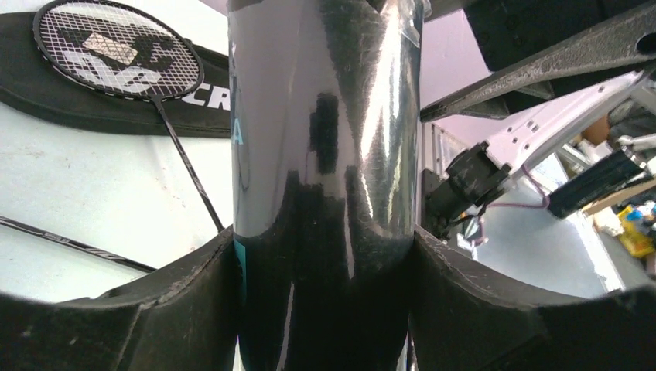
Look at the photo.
[request] Which has the larger depth value, the black racket bag at (70, 110) or the point at (175, 35)?
[reply] The point at (175, 35)
[request] Taking depth into account, what's the distance between the point at (175, 35) and the point at (436, 70)?
[reply] About 21.4 inches
[request] What is the distance between the point at (72, 47) and the black racket bag at (70, 110), measured point to point?
[reply] About 5.0 inches
[request] Measure the straight-line distance from the point at (310, 227) to the point at (22, 169).
[reply] About 15.2 inches
